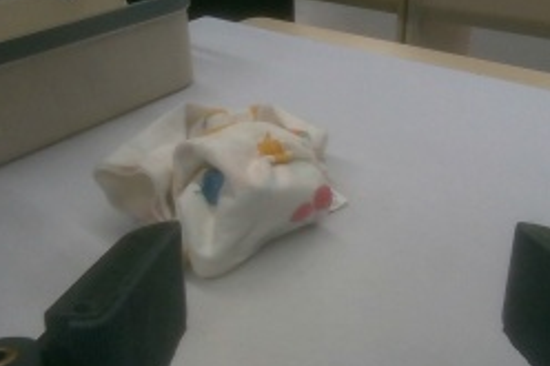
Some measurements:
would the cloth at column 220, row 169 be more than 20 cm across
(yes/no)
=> no
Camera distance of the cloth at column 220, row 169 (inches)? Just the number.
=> 9.8
